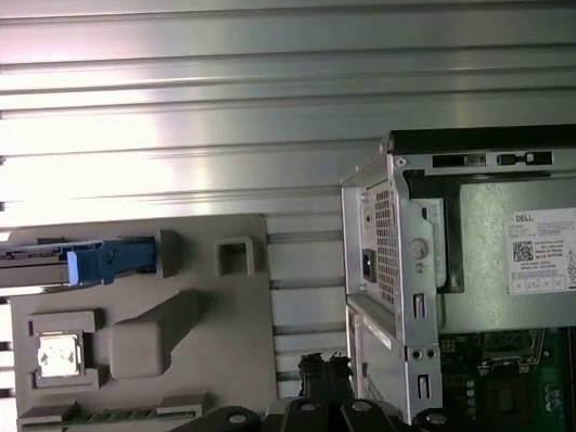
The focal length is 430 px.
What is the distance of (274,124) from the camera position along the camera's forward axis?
1.229 ft

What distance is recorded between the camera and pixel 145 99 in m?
0.373

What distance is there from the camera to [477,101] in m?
0.379

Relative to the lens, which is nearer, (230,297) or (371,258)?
(371,258)

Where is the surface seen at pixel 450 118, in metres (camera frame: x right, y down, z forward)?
(0.144, -0.086, 0.378)

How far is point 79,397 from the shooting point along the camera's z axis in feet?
1.163

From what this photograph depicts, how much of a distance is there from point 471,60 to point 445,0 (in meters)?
0.058

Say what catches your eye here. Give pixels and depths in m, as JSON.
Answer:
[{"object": "disk", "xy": [50, 266], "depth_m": 0.214}]

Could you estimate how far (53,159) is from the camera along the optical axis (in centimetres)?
37.0

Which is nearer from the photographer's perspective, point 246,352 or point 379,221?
point 379,221

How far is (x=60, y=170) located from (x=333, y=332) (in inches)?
10.76

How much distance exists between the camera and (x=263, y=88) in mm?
376

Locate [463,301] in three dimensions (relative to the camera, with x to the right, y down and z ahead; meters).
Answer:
(0.089, 0.043, 0.214)

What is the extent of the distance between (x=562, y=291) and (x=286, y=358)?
0.223 m

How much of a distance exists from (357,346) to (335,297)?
2.31 inches

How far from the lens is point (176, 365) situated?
14.15 inches

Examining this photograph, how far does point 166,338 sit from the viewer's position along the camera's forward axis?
239 millimetres

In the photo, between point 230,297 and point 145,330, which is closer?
point 145,330
